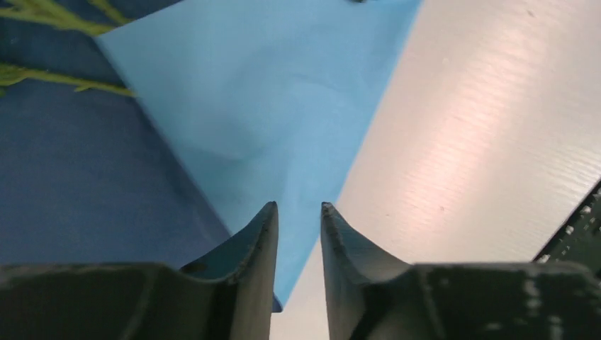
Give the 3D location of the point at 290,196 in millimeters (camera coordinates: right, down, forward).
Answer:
(-9, 20, 246)

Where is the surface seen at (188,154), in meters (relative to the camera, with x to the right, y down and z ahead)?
(-0.091, -0.013, 0.245)

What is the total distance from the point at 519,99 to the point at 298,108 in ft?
0.485

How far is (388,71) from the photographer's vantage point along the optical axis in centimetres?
20.4

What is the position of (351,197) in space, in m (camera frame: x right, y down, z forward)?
(0.039, 0.020, 0.240)

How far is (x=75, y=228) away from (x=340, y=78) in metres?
0.282

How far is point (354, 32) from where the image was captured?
19.9cm

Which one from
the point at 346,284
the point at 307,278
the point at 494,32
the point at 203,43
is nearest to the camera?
the point at 346,284

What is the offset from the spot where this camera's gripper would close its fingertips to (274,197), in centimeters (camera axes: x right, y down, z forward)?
(-2.1, 0.3, 9.9)

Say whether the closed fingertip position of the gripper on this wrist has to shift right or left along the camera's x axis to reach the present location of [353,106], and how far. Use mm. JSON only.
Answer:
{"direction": "right", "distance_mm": 38}

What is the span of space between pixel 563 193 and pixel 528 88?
0.271 feet

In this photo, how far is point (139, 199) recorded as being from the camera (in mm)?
267

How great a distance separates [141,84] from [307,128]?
131mm

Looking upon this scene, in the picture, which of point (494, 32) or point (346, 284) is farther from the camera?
point (494, 32)

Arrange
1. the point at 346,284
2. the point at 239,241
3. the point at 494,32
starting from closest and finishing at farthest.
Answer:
the point at 346,284 → the point at 239,241 → the point at 494,32

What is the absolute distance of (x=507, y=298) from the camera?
31 mm

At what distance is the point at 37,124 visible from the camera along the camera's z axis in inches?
10.03

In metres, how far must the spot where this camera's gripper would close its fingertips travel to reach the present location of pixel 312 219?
0.103

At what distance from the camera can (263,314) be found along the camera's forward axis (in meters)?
0.093

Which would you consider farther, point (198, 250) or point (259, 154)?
point (198, 250)

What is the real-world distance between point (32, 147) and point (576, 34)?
415mm

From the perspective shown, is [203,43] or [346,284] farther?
[203,43]

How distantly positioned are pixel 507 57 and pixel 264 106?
16.4 cm

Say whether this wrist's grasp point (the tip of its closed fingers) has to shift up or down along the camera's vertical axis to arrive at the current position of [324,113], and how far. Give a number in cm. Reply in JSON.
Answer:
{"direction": "up", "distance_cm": 5.9}

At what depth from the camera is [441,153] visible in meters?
0.218

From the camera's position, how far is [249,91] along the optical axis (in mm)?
222

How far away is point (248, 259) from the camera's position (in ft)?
0.258
